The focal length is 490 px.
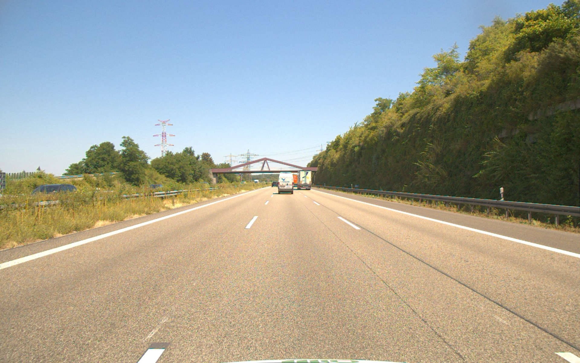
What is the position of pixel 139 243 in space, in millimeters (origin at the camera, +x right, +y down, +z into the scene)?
(-3803, 1525, 11949)

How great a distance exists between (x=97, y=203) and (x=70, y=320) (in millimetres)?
15347

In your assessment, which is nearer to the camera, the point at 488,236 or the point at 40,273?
the point at 40,273

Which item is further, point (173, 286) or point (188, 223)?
point (188, 223)

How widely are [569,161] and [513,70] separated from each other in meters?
9.00

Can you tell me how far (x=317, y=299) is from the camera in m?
6.44

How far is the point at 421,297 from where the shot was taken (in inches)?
258

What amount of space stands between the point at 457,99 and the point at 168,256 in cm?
3385

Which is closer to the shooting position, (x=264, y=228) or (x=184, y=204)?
(x=264, y=228)

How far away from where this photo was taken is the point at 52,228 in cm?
1312

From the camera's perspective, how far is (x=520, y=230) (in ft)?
52.5

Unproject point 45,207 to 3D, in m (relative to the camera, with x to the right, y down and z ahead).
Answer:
(-7.31, 0.81, 14.31)

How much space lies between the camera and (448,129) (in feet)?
133

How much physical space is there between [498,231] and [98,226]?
42.9 feet

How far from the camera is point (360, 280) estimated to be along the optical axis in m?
7.70

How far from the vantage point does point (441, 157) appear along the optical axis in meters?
40.7

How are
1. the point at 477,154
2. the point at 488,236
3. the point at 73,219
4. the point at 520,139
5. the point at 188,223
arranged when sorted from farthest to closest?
1. the point at 477,154
2. the point at 520,139
3. the point at 188,223
4. the point at 73,219
5. the point at 488,236

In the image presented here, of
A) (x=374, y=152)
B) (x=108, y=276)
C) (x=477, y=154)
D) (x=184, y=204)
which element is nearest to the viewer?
(x=108, y=276)

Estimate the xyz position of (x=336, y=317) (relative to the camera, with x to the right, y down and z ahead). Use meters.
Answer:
(0.47, 1.51, 5.57)

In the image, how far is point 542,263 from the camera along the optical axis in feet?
30.6

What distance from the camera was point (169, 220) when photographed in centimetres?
1879

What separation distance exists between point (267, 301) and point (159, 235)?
8.37 m

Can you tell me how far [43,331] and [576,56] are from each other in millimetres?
24646
